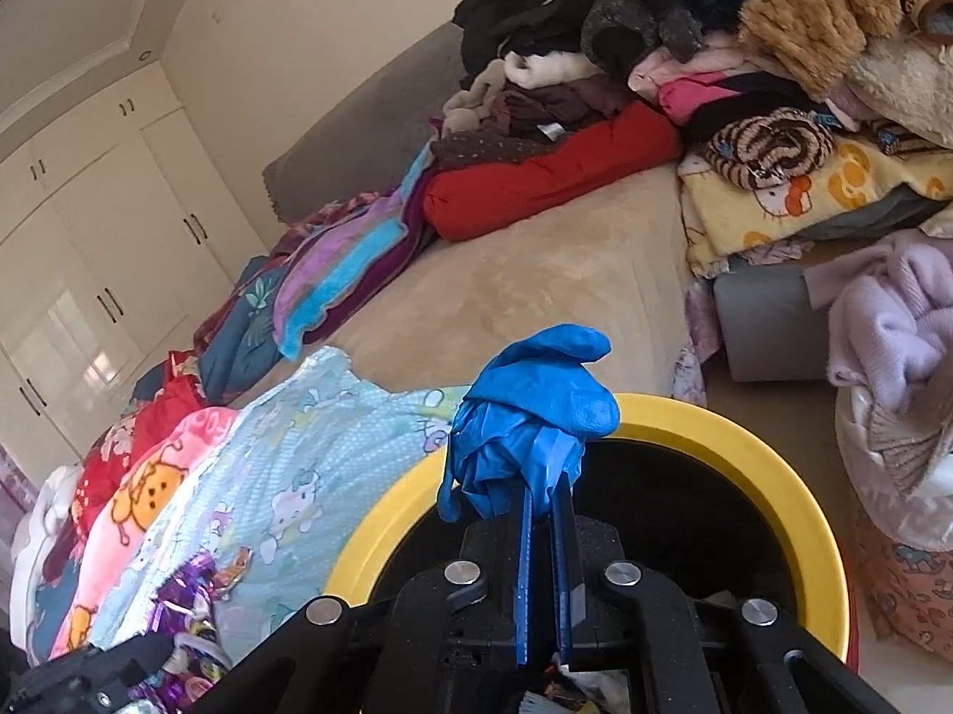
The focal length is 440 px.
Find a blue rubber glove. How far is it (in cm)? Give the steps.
Position in the image: (534, 405)
Edges: (471, 503), (599, 332)
Apparent span = √((599 − 471)² + (503 − 332)²) = 214 px
Real span ≈ 6.3 cm
Depth = focal length × real span / apparent span = 440 × 6.3 / 214 = 13.0 cm
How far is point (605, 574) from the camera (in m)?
0.079
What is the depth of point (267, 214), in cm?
242.4
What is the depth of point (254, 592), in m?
0.303
